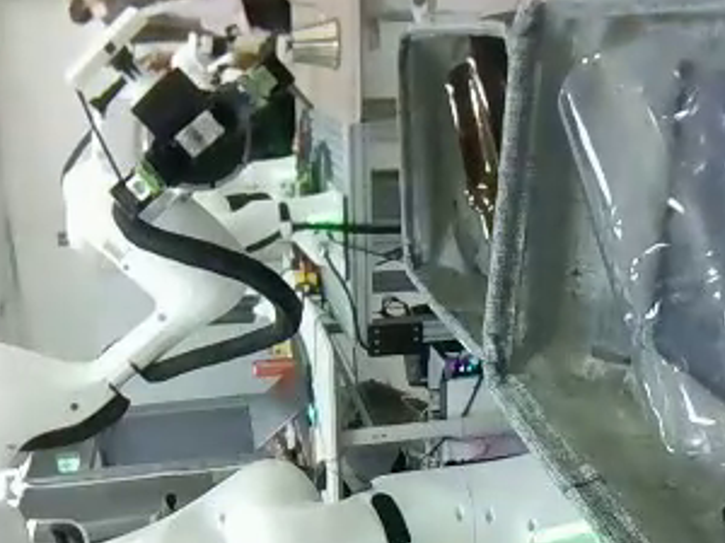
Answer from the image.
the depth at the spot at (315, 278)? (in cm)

262.1 cm

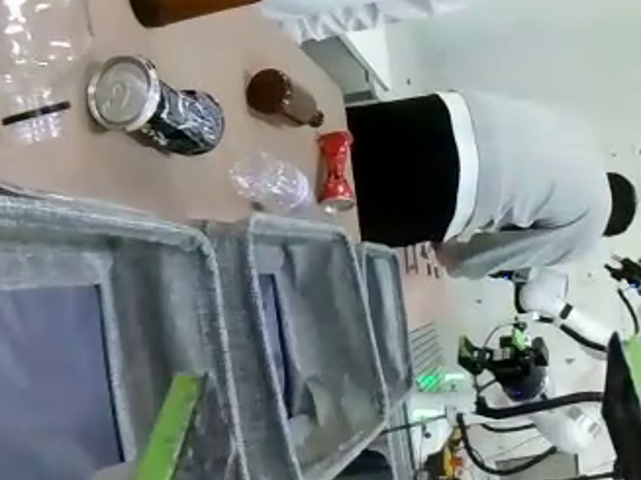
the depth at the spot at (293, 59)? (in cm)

100.3 cm

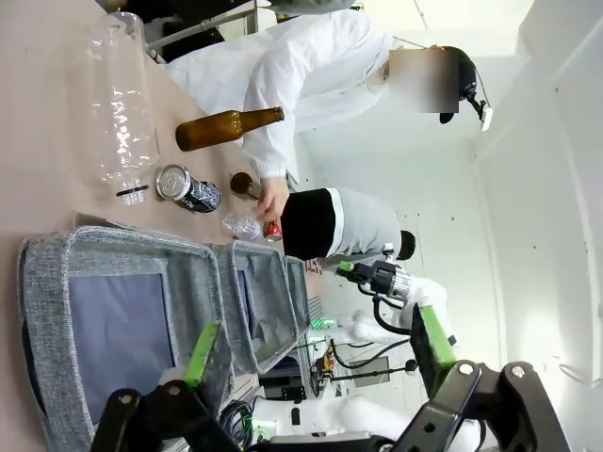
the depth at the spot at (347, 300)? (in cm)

331.0 cm

